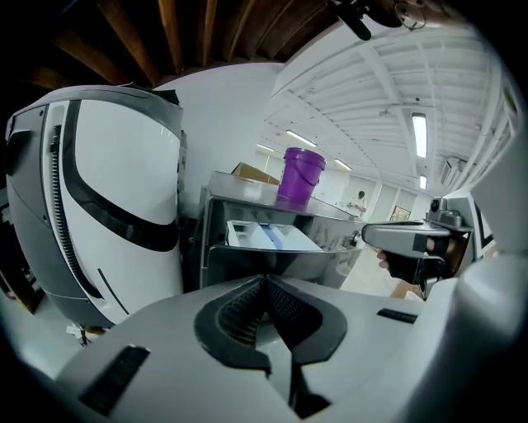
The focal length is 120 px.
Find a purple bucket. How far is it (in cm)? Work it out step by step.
Location: (303, 165)
Edges: (283, 170), (318, 181)
Span in pixels = √((318 - 283)² + (181 - 170)²) = 37 px
Actual span ≈ 13.6 cm
Depth = focal length × actual span / span in pixels = 120 × 13.6 / 37 = 44.1 cm
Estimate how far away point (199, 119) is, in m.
1.11
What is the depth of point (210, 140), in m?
1.28
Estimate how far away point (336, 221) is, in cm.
29.0
